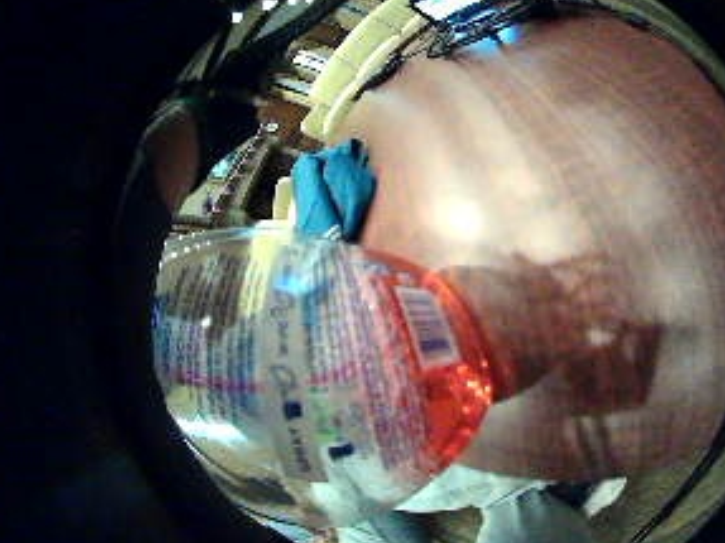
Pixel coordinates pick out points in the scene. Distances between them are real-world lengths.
the spot at (423,130) to the spot at (382,122) dist	9.3 centimetres.
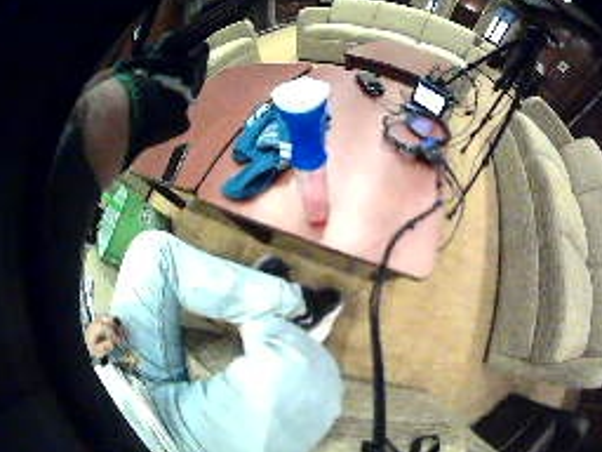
the spot at (337,210) to the spot at (344,201) dist	2.9 centimetres.
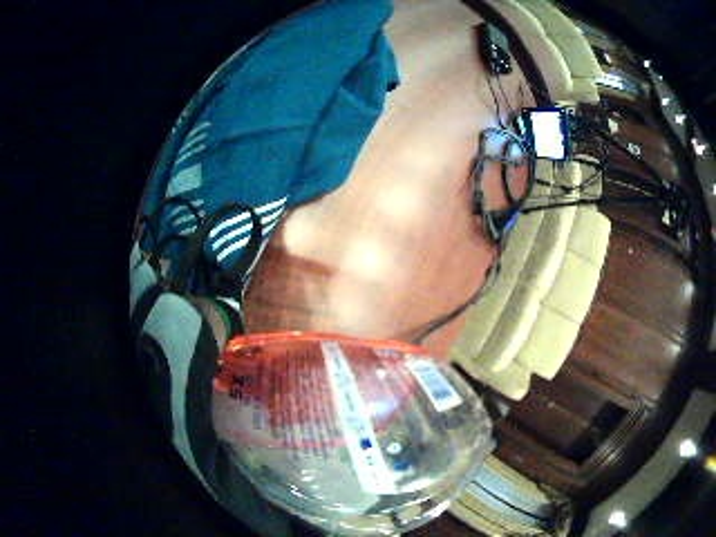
the spot at (517,164) to the spot at (509,151) dist	5.1 centimetres.
